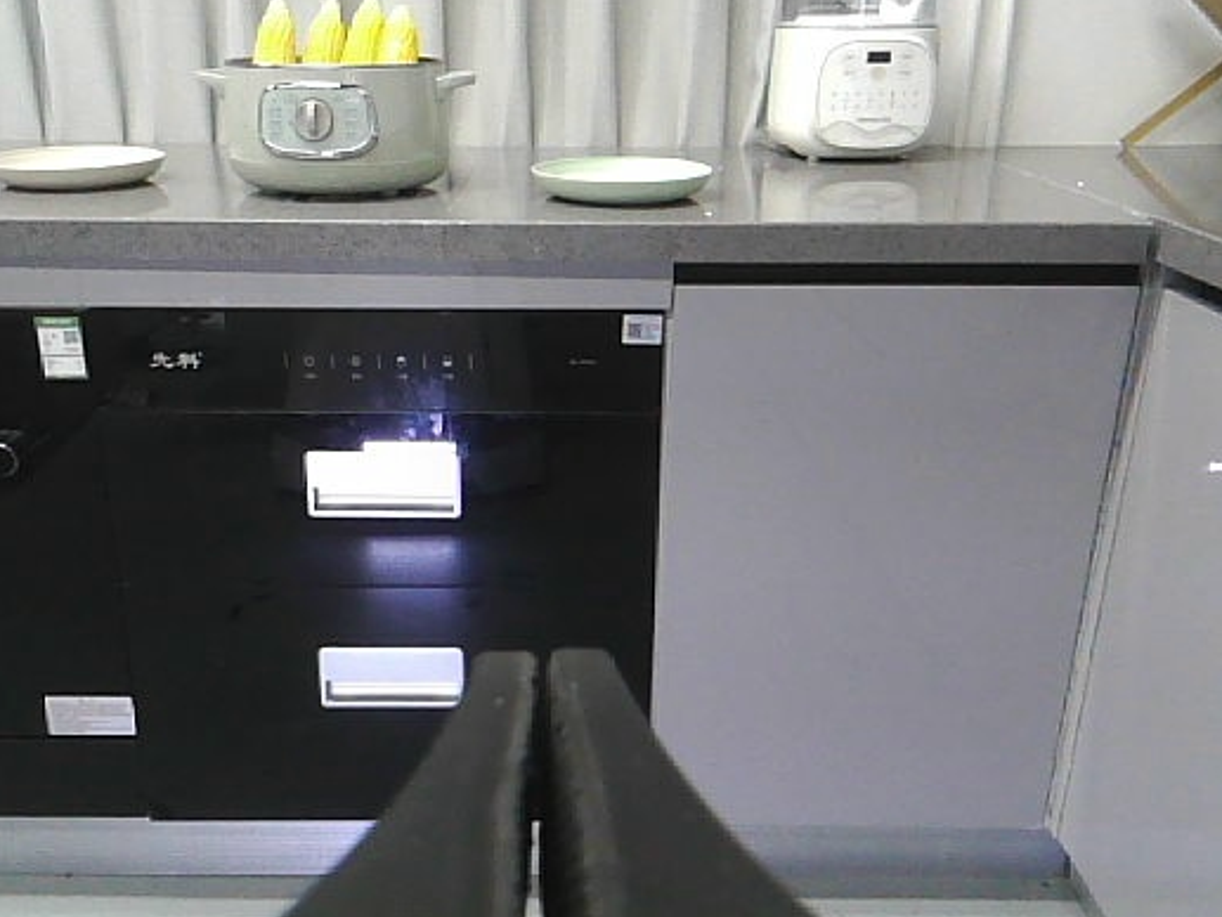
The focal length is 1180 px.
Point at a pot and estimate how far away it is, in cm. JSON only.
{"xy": [313, 128], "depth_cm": 118.9}
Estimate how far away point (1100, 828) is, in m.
1.267
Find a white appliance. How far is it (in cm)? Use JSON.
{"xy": [854, 46], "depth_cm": 147.9}
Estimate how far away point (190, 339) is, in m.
1.197
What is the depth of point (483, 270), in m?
1.168
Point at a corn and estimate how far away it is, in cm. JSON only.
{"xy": [275, 31], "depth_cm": 131.4}
